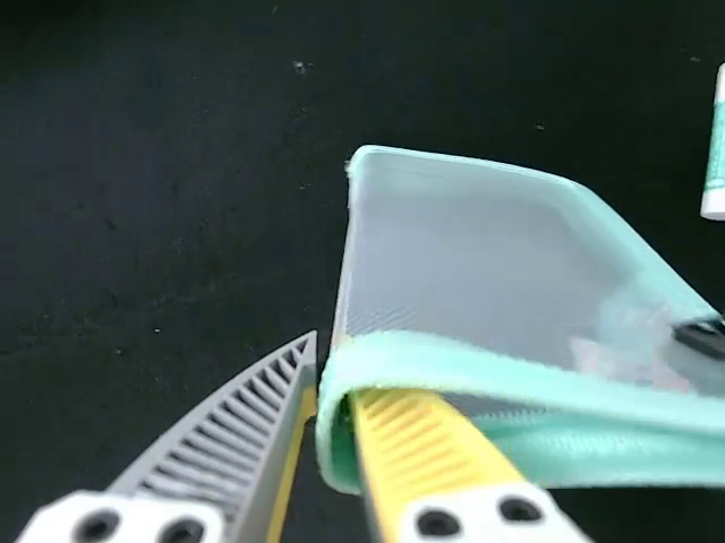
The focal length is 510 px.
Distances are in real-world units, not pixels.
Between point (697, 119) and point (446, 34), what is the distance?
146 millimetres

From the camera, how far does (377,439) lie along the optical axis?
96mm

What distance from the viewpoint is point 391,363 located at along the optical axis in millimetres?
111

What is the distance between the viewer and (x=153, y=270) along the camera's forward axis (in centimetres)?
30.8

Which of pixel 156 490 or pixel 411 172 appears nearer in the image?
pixel 156 490

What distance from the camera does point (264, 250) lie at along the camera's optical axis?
302 millimetres

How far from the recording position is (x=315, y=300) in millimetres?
297

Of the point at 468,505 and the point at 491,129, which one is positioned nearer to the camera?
the point at 468,505

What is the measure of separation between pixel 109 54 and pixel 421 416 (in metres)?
0.318

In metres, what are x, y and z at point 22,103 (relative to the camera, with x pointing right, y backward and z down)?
(-0.206, -0.325, -0.102)

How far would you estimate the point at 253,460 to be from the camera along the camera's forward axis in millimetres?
88

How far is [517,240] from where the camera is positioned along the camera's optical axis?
24.6 cm

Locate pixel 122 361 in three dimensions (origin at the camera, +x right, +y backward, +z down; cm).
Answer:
(-13.4, -30.5, 5.6)

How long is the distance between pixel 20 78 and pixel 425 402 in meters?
0.347

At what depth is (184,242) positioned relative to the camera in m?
0.307

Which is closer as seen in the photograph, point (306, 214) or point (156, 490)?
point (156, 490)

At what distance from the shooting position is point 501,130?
294 mm

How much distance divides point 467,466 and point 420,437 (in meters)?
0.011

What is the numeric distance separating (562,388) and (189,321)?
235 millimetres

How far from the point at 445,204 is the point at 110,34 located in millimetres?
236

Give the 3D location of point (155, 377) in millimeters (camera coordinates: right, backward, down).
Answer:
(-114, -302, 65)
